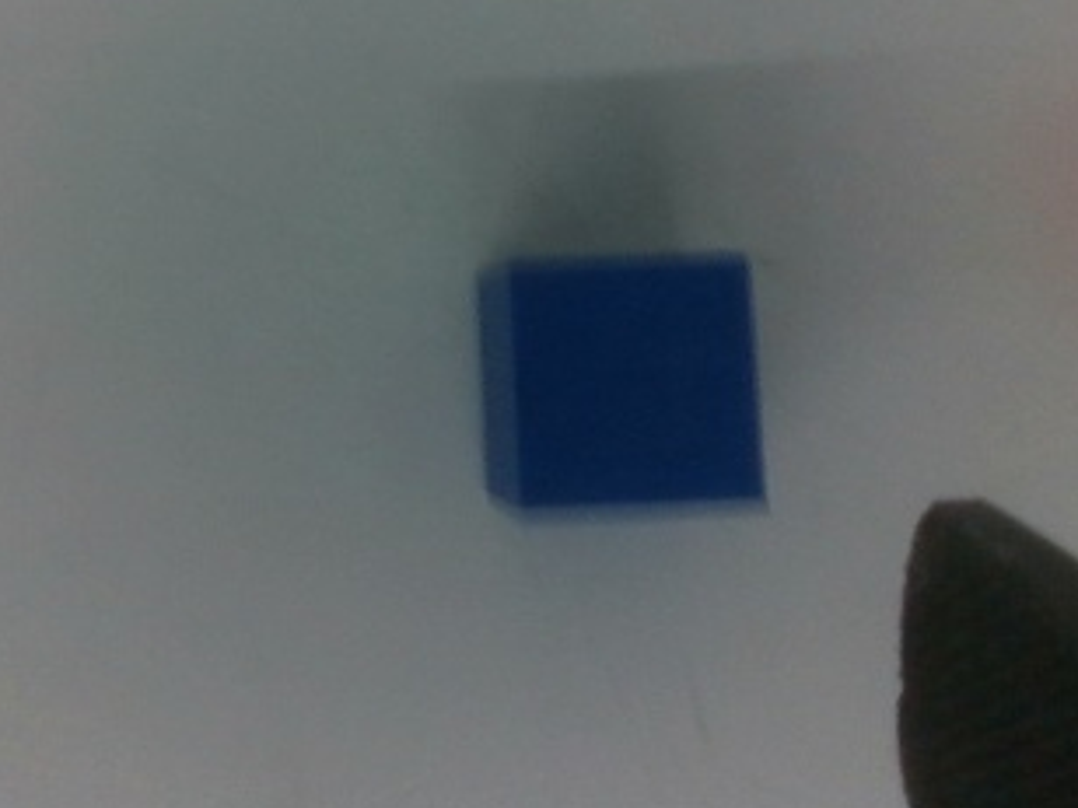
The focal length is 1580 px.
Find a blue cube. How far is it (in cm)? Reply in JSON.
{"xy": [624, 383], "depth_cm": 32.4}
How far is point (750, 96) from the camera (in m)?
0.39
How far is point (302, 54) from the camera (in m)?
0.38
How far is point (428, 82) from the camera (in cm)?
38.1
